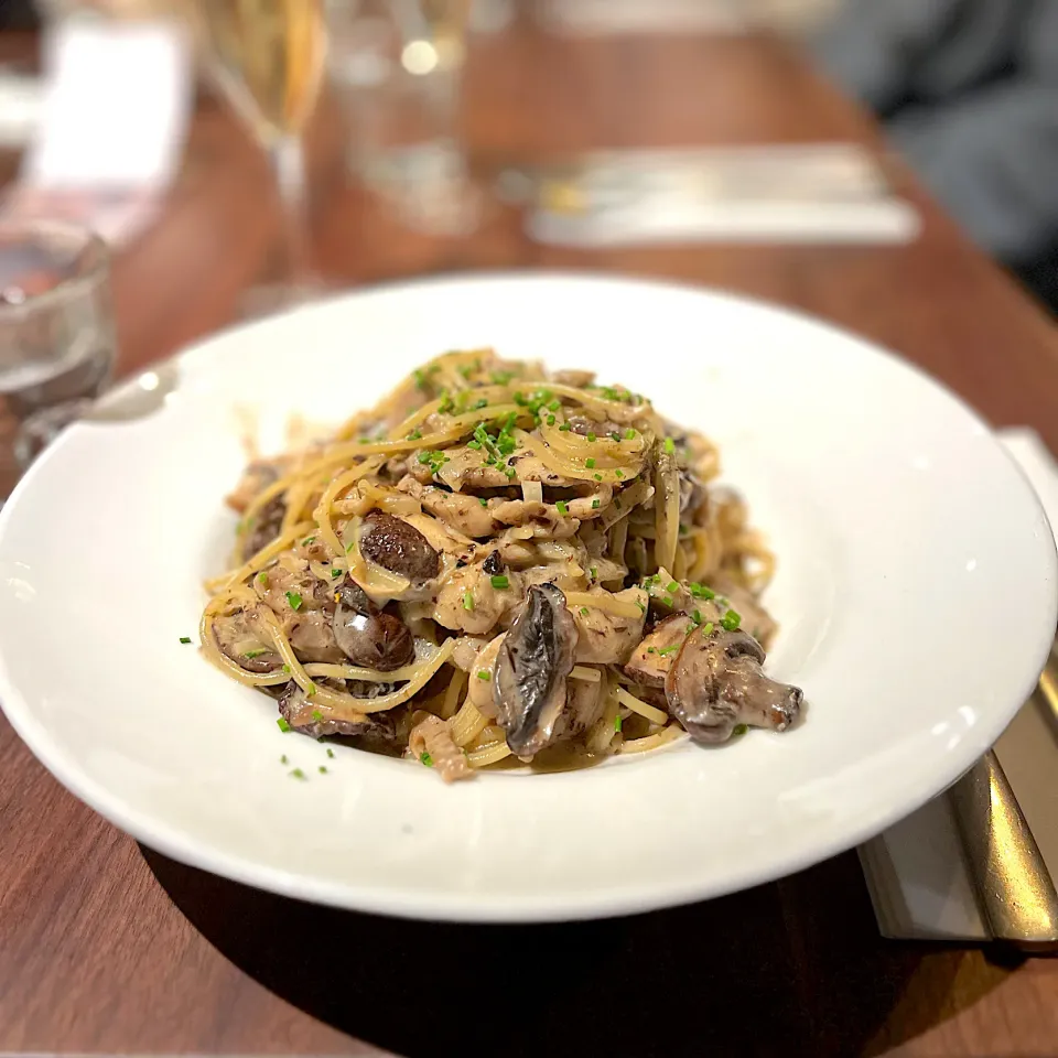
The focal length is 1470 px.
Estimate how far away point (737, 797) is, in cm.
32.2
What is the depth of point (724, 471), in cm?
45.9
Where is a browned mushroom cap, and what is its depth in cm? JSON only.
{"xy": [535, 670], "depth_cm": 35.3}
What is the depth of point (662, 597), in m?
0.387
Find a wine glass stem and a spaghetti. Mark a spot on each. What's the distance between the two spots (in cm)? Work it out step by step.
Wine glass stem: pixel (292, 207), depth ≈ 60.4 cm
Spaghetti: pixel (495, 574), depth ≈ 37.0 cm
Offset in the image plane ≈ 16.9 cm
Depth offset = 60.4 - 37.0 = 23.4 cm
Distance = sqrt(offset in the image plane^2 + depth offset^2) = sqrt(16.9^2 + 23.4^2) = 28.9 cm
